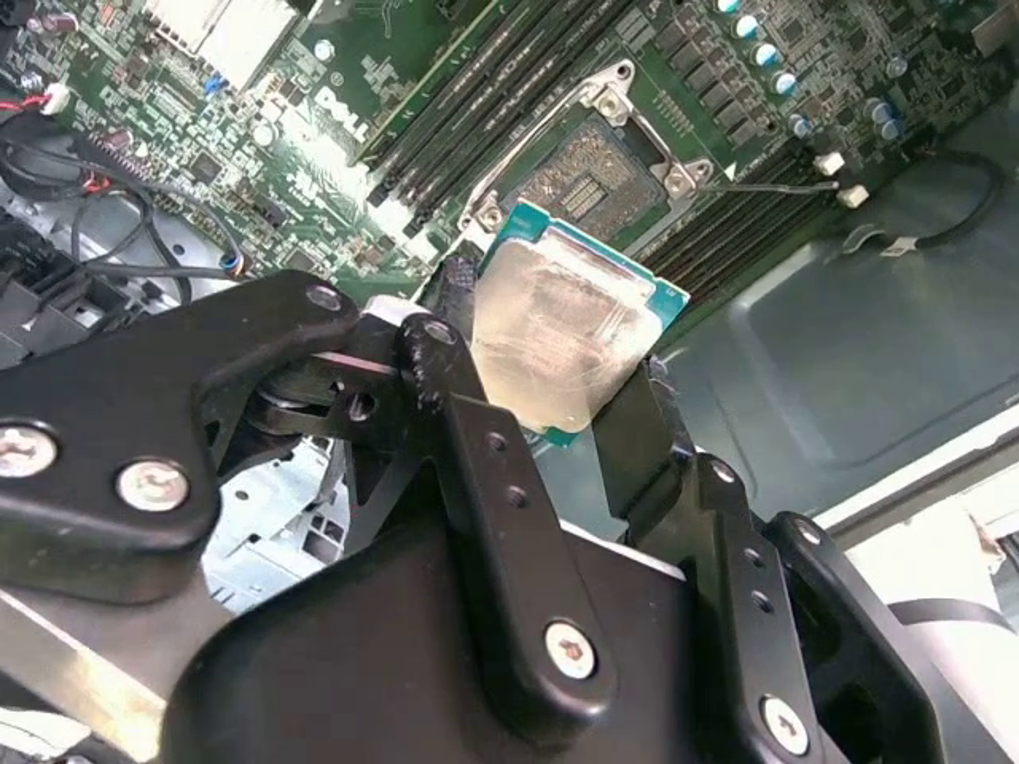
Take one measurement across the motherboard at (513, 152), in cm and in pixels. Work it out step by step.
Actual size ≈ 36.0 cm
Endpoints: (107, 152), (914, 152)
Size in the image = 914 − 107 = 807 px
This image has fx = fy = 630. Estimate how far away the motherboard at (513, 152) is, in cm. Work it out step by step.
Depth = focal length × actual size ÷ size in the image = 630 × 36.0 ÷ 807 = 28.1 cm
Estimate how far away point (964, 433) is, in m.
0.178
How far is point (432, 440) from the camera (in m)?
0.089
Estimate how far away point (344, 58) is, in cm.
26.1
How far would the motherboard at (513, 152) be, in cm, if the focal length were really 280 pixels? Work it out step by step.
Depth = focal length × actual size ÷ size in the image = 280 × 36.0 ÷ 807 = 12.5 cm
